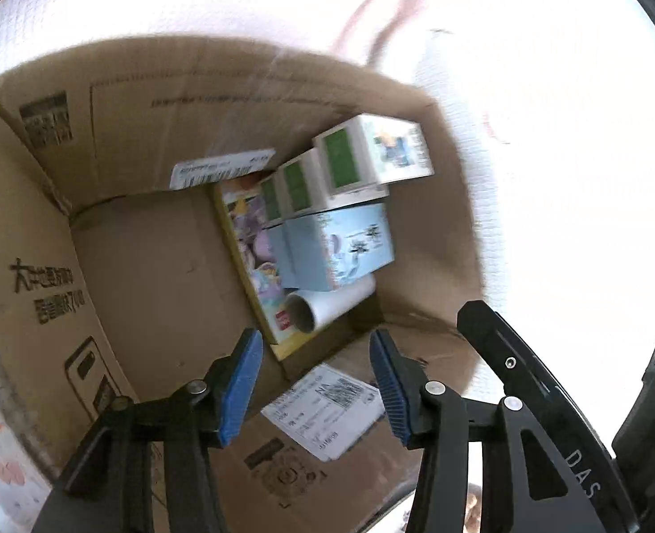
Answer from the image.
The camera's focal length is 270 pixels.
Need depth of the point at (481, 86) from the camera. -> 236mm
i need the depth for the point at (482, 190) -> 254mm
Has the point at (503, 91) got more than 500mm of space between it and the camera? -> No
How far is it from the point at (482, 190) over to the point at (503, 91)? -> 146mm
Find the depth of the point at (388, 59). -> 224mm
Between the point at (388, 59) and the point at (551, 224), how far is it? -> 272mm
